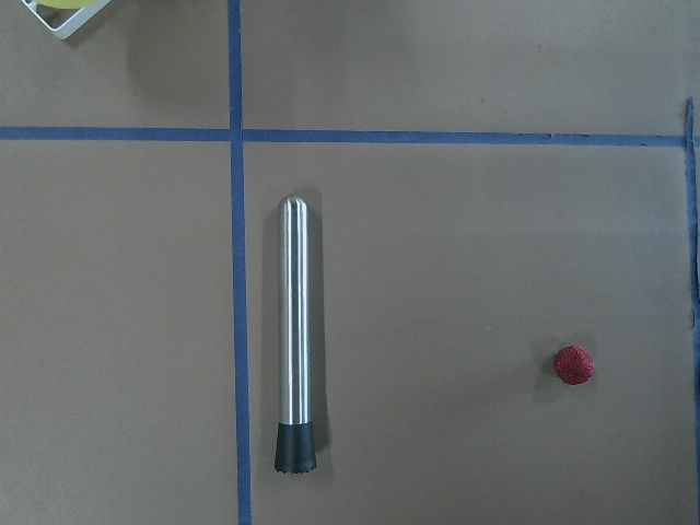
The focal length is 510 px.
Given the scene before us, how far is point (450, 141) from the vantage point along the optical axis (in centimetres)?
42.7

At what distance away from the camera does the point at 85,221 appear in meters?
0.39

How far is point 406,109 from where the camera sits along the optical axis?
0.42 meters

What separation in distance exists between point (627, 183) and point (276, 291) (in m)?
0.32

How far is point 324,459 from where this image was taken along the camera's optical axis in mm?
406

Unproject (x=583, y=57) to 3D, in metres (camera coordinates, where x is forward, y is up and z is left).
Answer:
(0.445, 0.183, -0.204)

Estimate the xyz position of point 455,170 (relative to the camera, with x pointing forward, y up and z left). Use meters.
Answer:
(0.427, 0.080, -0.088)

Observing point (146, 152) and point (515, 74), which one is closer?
point (146, 152)

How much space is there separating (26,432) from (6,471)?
0.03 m

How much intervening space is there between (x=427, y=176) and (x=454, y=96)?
0.07 m

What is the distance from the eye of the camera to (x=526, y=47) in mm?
438

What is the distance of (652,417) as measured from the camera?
446 mm

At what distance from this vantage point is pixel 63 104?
384mm

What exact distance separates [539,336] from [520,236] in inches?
3.41

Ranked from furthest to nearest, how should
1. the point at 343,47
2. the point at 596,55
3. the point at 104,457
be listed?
the point at 596,55 → the point at 343,47 → the point at 104,457

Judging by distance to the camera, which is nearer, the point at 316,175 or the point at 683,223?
the point at 316,175

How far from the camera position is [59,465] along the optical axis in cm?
37.8

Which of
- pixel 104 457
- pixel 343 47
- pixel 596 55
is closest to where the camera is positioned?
pixel 104 457

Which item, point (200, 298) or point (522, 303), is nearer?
point (200, 298)

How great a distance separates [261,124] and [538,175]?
0.24 metres

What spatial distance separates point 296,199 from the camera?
39.3 cm

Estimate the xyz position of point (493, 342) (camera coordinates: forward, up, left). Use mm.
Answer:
(428, -65, -120)

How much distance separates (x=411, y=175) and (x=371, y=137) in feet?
0.15
